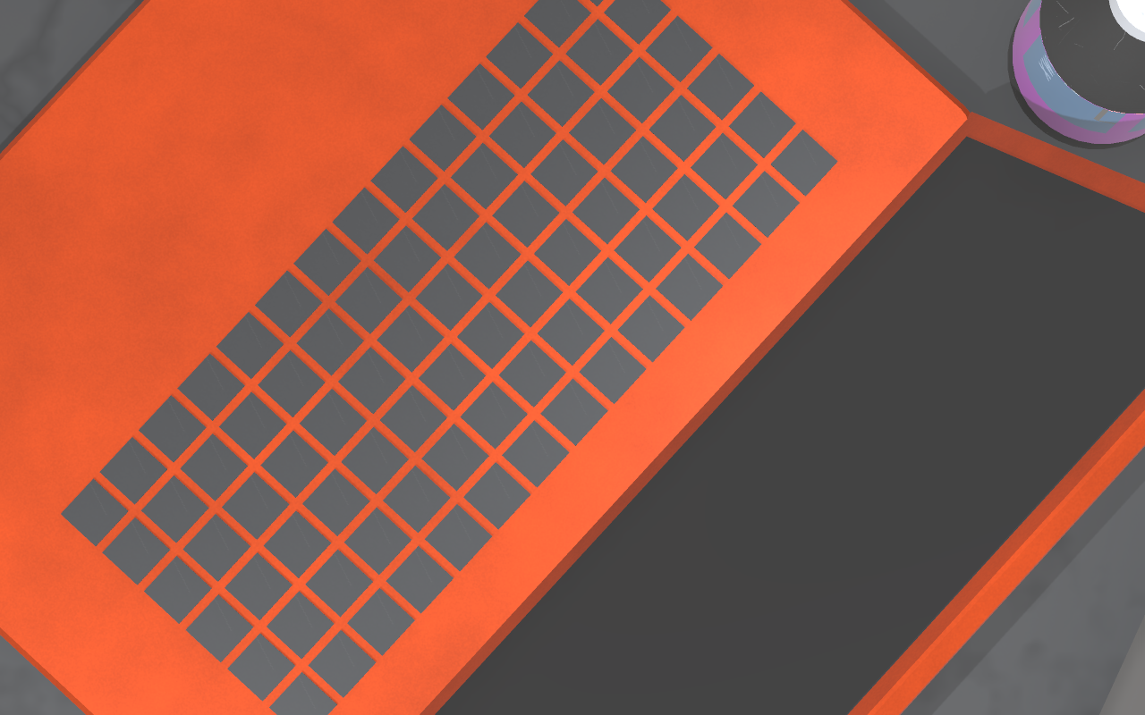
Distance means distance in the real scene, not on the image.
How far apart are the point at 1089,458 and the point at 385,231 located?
0.292 m

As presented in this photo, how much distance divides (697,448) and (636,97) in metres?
0.121

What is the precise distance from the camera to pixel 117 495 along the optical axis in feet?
4.066

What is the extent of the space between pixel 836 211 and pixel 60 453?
10.72 inches

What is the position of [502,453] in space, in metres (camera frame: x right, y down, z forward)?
(-0.023, 0.032, 1.240)

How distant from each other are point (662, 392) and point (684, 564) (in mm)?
85

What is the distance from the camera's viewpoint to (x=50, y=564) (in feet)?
4.061

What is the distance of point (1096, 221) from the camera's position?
3.742 ft

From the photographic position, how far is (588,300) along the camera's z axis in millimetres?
1243

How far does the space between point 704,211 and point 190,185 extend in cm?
17.3

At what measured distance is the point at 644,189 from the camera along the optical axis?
1246mm

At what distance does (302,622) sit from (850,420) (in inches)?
7.97

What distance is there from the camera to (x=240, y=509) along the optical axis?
1.238 metres

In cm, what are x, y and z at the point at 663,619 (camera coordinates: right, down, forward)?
(2.8, 8.2, 116.1)

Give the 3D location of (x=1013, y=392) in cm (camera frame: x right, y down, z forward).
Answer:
(13.1, 1.1, 110.6)

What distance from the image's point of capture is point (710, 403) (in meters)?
1.239

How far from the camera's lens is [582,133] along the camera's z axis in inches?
49.10

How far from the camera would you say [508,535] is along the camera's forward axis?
4.063ft
